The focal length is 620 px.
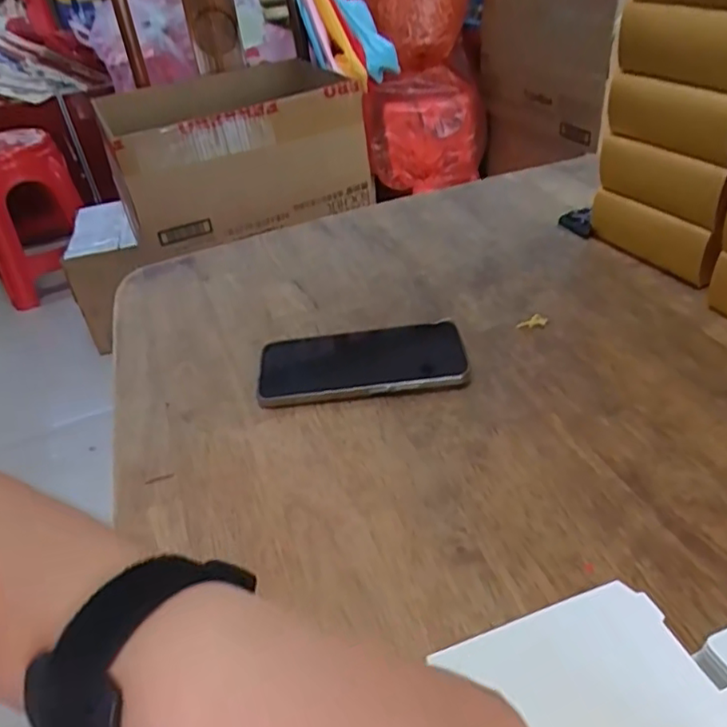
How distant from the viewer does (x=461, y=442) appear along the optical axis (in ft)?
1.38

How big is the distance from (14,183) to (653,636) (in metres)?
2.18

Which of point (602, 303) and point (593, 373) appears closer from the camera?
point (593, 373)

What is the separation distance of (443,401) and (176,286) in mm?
323

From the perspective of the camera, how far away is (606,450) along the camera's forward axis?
39.9 cm

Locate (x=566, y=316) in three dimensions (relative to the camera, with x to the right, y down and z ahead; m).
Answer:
(0.173, -0.040, 0.526)

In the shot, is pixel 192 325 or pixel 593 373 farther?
pixel 192 325

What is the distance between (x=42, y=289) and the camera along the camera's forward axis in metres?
2.09

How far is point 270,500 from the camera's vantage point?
39.1cm

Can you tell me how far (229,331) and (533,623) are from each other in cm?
37.2

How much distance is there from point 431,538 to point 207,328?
0.31 metres

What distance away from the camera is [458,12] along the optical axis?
1.58 meters

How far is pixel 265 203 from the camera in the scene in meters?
1.20

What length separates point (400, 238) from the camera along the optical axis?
0.67 metres

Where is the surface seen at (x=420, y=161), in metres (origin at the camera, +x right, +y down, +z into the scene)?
(0.153, -0.540, 1.650)

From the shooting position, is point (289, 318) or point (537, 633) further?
point (289, 318)

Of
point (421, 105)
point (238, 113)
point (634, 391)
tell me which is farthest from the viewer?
point (421, 105)

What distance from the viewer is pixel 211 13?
4.352 ft

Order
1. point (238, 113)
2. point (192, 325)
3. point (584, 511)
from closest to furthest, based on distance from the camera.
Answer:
point (584, 511) → point (192, 325) → point (238, 113)

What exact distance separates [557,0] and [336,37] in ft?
1.62

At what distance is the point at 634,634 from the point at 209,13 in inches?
56.21

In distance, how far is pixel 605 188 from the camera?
60.2 cm

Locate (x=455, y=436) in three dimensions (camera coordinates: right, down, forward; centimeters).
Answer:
(6.4, 5.0, 42.5)
